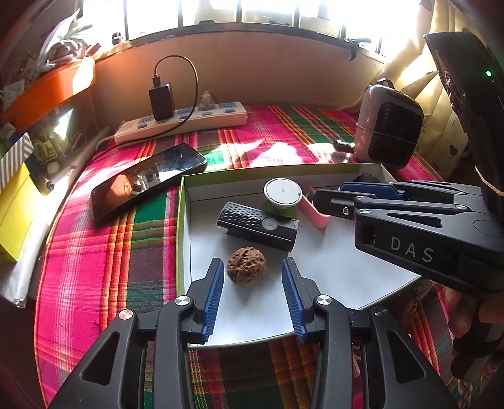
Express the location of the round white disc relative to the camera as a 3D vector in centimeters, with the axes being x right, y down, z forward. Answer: (2.7, -2.0, 16.7)
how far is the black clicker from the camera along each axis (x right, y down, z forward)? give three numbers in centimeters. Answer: (0.4, 0.9, 15.4)
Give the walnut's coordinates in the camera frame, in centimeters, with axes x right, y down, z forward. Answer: (-0.4, 3.6, 13.1)
